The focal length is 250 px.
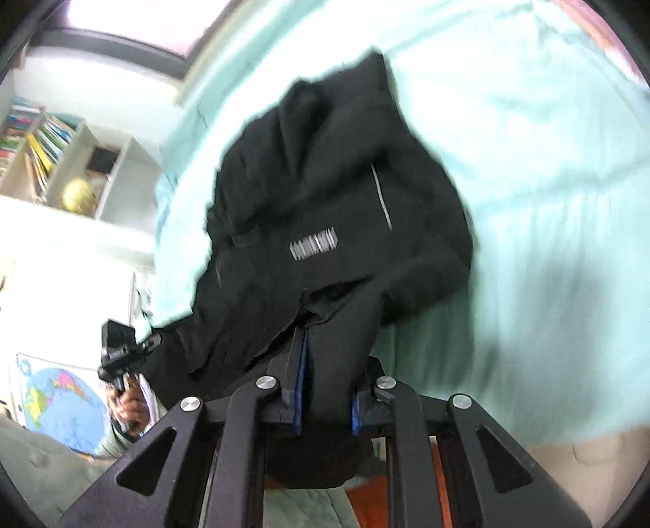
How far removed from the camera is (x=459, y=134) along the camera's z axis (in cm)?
18.9

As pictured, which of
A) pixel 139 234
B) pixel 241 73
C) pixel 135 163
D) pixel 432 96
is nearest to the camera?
pixel 432 96

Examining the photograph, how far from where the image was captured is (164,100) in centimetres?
80.7

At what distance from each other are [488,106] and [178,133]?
1.33 metres

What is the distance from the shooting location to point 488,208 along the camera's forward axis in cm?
16.7

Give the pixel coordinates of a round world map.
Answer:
(57, 402)

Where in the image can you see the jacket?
[325,211]

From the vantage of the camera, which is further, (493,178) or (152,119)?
(152,119)

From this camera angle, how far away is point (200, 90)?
0.80 meters

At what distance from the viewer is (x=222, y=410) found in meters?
0.07

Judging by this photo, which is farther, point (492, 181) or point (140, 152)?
point (140, 152)

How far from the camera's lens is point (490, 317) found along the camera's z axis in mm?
153

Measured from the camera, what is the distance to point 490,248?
0.533 ft

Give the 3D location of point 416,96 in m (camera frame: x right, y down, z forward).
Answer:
(0.112, -0.207, 0.229)

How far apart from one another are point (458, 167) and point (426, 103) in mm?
101

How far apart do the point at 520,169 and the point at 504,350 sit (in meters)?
0.15

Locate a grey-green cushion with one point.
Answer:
(37, 467)

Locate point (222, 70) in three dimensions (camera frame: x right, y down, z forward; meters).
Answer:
(-0.409, -0.825, 0.717)

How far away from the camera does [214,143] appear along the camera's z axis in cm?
76.9

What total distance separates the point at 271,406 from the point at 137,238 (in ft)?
3.67

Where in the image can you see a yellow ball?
(77, 195)
